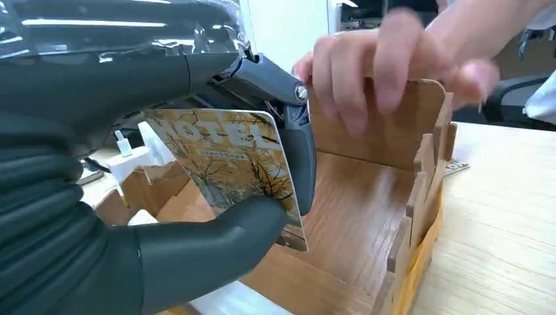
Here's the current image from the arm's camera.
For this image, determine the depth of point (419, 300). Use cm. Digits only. 19.6
